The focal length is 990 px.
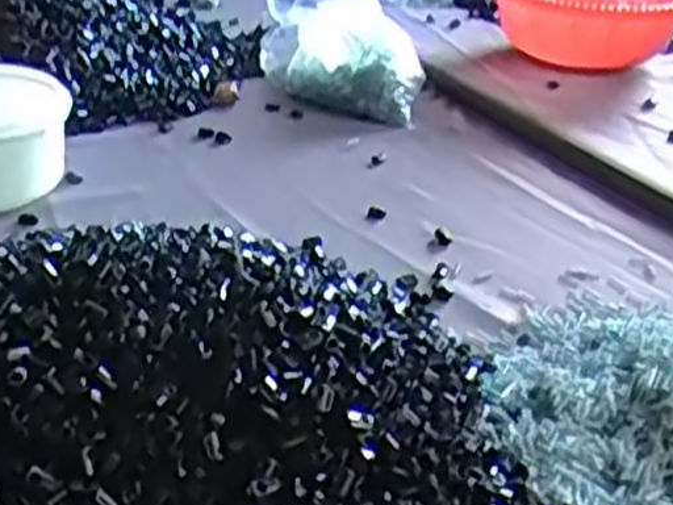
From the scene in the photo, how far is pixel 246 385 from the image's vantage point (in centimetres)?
51.3

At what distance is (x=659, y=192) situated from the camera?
0.880 metres

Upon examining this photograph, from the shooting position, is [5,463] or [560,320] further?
[560,320]

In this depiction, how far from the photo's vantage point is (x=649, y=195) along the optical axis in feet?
2.888

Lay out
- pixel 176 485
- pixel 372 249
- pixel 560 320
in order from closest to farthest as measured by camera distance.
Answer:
pixel 176 485, pixel 560 320, pixel 372 249

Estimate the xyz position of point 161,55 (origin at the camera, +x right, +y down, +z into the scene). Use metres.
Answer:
(-0.198, -0.222, 1.107)

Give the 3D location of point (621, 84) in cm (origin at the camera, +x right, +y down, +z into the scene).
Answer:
(31.2, -18.4, 110.1)

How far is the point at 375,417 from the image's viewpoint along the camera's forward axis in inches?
19.91

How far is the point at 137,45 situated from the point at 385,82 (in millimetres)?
288

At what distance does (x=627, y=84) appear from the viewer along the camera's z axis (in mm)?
1098

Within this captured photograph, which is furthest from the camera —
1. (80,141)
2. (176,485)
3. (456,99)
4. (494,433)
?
(456,99)

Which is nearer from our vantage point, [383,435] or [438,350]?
[383,435]

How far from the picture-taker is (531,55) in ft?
3.822

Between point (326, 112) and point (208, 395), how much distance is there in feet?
1.861

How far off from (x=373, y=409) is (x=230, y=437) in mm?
75

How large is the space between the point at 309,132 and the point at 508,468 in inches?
21.48

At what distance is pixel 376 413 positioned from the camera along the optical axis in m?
0.510

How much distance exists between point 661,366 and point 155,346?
0.926ft

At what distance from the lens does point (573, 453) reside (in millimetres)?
519

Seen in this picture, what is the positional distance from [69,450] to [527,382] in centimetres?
26.2

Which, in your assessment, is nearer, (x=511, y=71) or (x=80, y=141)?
(x=80, y=141)

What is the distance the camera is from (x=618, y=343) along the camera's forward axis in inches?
23.82

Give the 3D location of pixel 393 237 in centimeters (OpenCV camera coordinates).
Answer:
(4.5, -1.2, 79.1)
